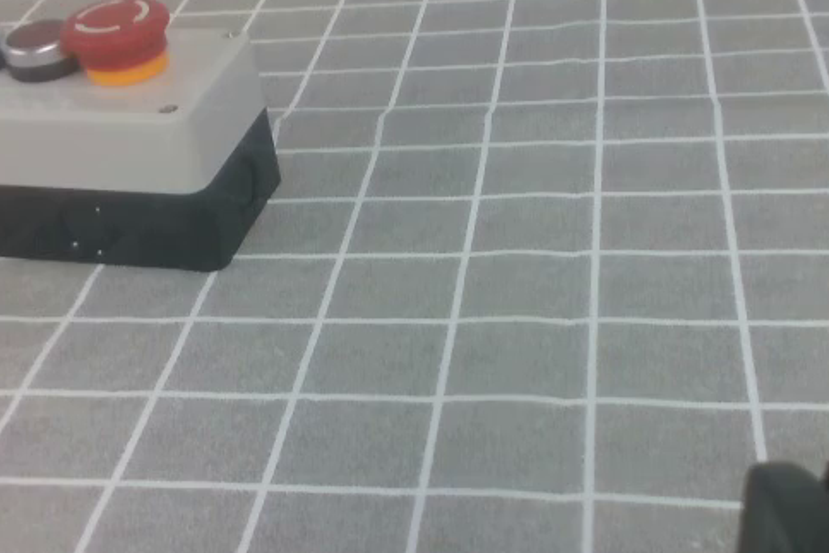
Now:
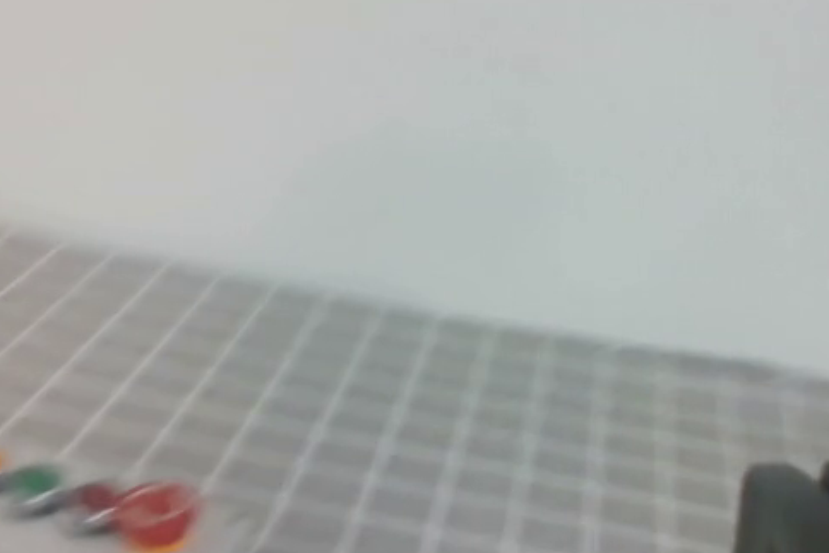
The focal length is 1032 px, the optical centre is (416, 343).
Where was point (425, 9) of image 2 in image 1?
out of view
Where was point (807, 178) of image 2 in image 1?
out of view
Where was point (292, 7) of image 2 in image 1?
out of view
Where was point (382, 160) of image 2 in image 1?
out of view
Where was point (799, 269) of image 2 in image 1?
out of view
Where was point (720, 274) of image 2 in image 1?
out of view
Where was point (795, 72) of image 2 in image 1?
out of view
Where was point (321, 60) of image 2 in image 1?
out of view
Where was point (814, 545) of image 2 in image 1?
on the gripper
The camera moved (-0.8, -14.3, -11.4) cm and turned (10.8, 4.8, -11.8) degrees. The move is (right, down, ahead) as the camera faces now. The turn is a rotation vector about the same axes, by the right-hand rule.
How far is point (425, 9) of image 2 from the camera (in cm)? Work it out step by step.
Same point in image 1: out of view, so can't triangulate
Estimated depth ≈ 70.3 cm
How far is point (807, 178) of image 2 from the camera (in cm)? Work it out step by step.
Same point in image 1: out of view, so can't triangulate
Estimated depth ≈ 69.9 cm
